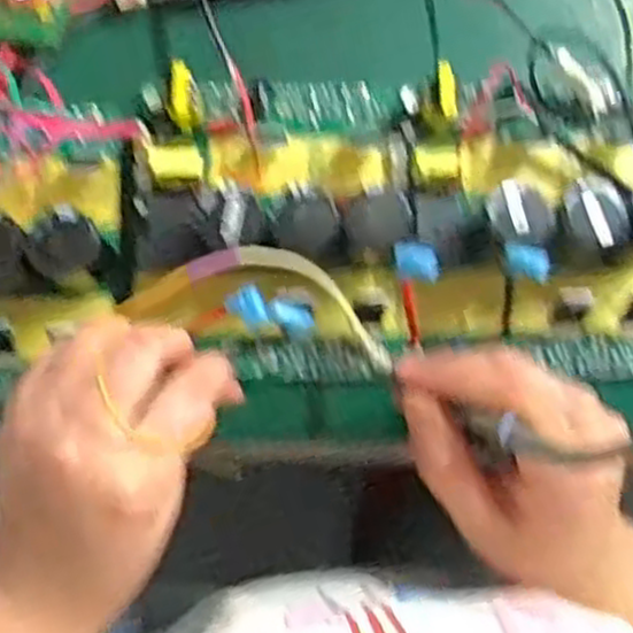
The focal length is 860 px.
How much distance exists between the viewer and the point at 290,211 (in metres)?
0.362

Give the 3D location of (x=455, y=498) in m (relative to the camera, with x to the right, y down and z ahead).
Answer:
(0.053, 0.067, 0.356)

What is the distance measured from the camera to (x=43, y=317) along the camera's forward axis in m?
0.388

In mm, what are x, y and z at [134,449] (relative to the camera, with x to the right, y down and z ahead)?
(-65, 45, 318)

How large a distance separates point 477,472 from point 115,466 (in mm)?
138

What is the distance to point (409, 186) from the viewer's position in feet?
1.347

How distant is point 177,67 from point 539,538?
9.75 inches

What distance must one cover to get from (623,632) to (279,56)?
283mm

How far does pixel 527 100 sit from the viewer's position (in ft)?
1.330

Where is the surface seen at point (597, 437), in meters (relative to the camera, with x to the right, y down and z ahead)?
(0.105, 0.042, 0.344)

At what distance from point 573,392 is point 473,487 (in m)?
0.054

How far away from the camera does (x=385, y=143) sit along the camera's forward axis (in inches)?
16.14

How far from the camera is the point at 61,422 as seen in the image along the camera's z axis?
1.060 feet

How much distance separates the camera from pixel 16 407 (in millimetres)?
338

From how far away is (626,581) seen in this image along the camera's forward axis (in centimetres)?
37.2

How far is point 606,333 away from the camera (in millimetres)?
414
